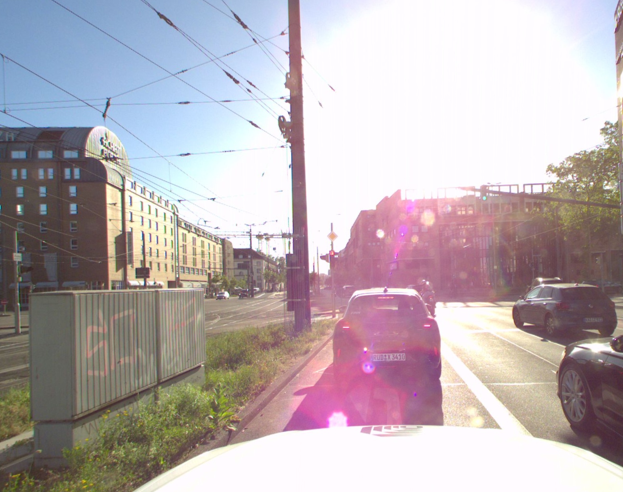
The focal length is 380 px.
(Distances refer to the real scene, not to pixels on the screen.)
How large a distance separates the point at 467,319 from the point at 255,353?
990 cm

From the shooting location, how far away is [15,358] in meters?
12.0

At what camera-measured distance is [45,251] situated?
6885 centimetres

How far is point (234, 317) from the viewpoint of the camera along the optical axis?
2381 centimetres

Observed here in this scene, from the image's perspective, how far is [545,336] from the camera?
9.26 m

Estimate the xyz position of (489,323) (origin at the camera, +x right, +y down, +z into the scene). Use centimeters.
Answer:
(657, 281, 1293)

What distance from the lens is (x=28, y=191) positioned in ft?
230

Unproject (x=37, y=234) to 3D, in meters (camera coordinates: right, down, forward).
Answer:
(-41.05, -1.17, 69.25)

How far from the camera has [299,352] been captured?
7.86 meters

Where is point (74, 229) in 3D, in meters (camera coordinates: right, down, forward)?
(-35.89, -2.06, 68.92)

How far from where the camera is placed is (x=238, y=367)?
281 inches

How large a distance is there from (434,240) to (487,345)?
219 ft

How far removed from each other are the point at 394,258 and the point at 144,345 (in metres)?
75.5

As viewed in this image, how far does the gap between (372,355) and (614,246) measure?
59270 mm

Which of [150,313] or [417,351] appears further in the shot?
[417,351]

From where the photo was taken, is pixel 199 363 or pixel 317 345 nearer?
pixel 199 363

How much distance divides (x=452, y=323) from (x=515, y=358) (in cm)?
674

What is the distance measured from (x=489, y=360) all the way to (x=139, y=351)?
586cm

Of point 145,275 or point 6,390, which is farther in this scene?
point 145,275

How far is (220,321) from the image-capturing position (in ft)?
71.7

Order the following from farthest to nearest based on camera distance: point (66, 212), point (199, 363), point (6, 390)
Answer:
point (66, 212) > point (6, 390) > point (199, 363)

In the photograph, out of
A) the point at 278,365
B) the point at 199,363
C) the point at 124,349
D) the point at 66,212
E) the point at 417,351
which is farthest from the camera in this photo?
the point at 66,212

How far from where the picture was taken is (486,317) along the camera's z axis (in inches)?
594
